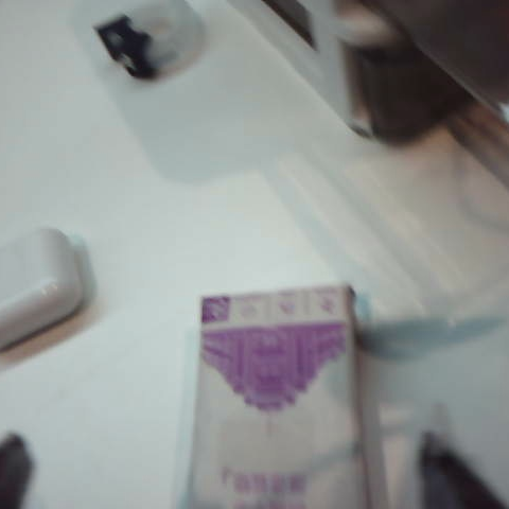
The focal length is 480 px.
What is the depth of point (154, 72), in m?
0.270
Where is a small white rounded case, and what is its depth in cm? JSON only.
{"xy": [20, 287], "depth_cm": 19.9}
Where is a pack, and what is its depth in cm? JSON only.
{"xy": [281, 415], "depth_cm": 14.1}
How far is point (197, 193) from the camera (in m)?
0.227
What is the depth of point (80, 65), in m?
0.292
